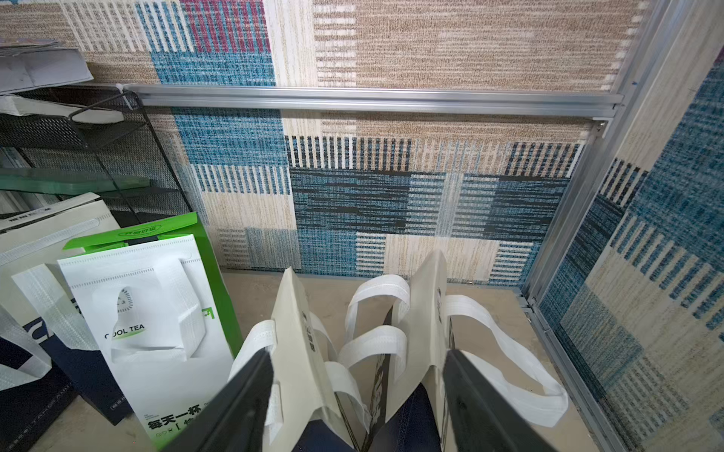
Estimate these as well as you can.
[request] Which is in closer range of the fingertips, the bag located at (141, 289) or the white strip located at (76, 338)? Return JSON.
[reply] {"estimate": "bag"}
